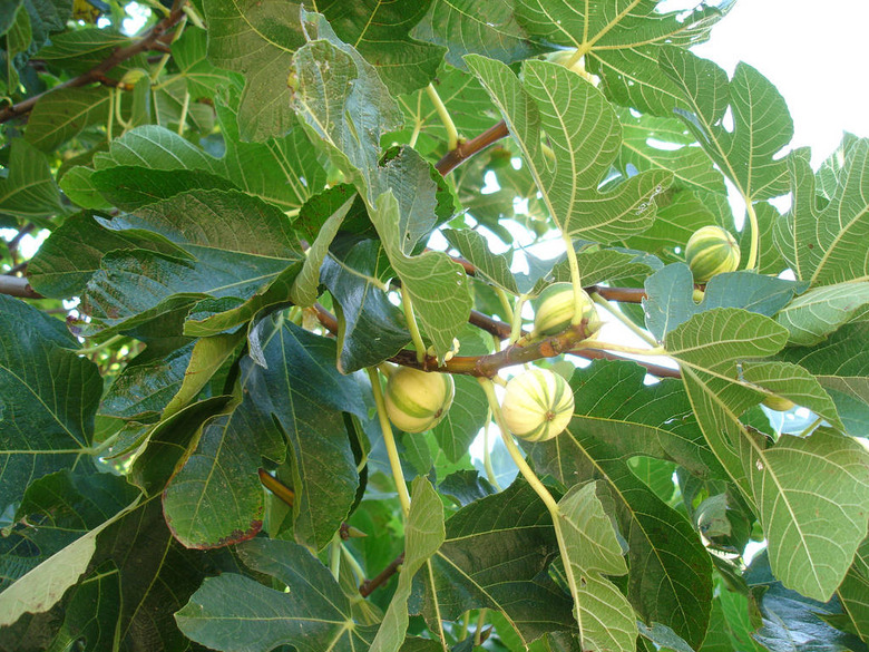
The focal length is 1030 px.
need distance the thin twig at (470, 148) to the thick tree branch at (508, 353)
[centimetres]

roughly 20 cm

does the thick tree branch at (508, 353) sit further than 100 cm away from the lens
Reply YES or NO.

NO

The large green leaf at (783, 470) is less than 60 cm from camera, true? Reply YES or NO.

YES

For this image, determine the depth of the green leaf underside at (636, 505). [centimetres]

roughly 58 cm

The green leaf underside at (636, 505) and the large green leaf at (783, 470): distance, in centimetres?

roughly 11 cm

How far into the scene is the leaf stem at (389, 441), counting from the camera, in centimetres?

roughly 54 cm

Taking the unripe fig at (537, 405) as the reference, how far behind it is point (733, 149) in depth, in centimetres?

roughly 8 cm

